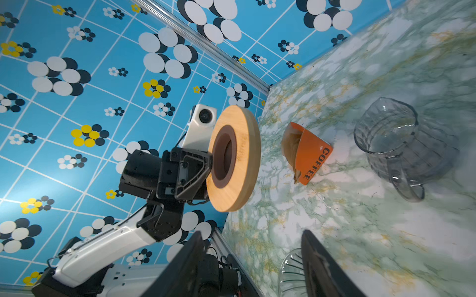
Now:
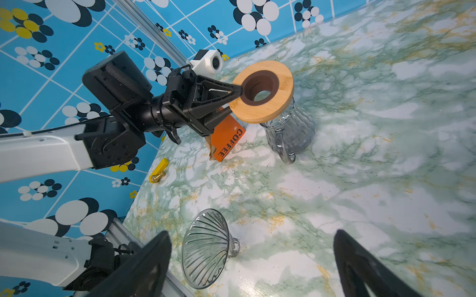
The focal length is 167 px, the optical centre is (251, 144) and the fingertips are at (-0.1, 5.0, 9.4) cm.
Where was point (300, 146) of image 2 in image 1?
[432, 173]
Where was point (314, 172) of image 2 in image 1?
[468, 216]
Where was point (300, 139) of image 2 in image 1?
[432, 164]
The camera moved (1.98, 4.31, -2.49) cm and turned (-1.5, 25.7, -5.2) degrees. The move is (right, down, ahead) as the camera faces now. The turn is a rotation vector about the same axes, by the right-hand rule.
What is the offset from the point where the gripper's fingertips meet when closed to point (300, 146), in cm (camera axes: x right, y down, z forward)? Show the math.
In image 1: (432, 173)
Lens distortion: small
With the camera's turn undone = (432, 173) rotated by (1.5, -25.7, 5.2) degrees = (315, 170)
Parallax in y = 170 − 146 = 24 px
Pixels from centre = 170 − 144 = 26 px
Depth = (focal length × move down − pixels from centre × move ahead) / parallax = (167 × 4.31 − 26 × (-2.49)) / 24 = (719.77 − (-64.74)) / 24 = 784.51 / 24 = 32.7 cm
Right of the camera = (x − centre x) × depth / focal length = (300 − 251) × 32.7 / 167 = 9.6 cm
Down from the camera = (y − centre y) × depth / focal length = (146 − 144) × 32.7 / 167 = 0.4 cm
From the fingertips = (right, down, depth) − fingertips = (9.6, 0.4, 32.7) − (-0.1, 5.0, 9.4) = (9.7, -4.6, 23.3) cm
Between the fingers? no
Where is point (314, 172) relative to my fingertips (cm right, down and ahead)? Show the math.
In image 1: (468, 216)
Lens distortion: small
With the camera's turn undone = (468, 216) rotated by (1.5, -25.7, 5.2) degrees = (330, 200)
Parallax in y = 200 − 172 = 28 px
Pixels from centre = 200 − 144 = 56 px
Depth = (focal length × move down − pixels from centre × move ahead) / parallax = (167 × 4.31 − 56 × (-2.49)) / 28 = (719.77 − (-139.44)) / 28 = 859.21 / 28 = 30.7 cm
Right of the camera ≈ 11.6 cm
Down from the camera ≈ 4.9 cm
From the fingertips = (right, down, depth) − fingertips = (11.6, 4.9, 30.7) − (-0.1, 5.0, 9.4) = (11.7, -0.1, 21.3) cm
Between the fingers? no
